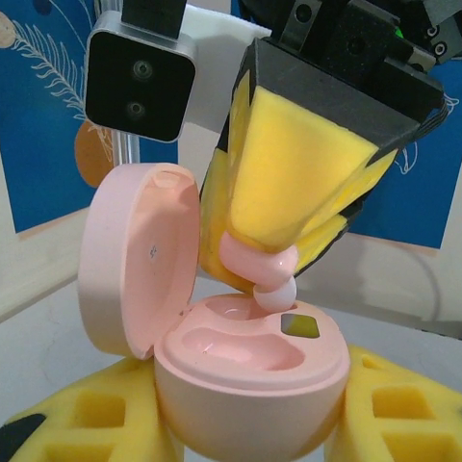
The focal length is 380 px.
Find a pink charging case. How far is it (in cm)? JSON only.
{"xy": [247, 381], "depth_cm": 6.0}
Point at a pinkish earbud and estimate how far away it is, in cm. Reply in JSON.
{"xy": [262, 266], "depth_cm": 9.1}
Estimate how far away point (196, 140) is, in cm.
77.7
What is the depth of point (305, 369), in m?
0.064
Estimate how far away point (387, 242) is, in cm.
68.9
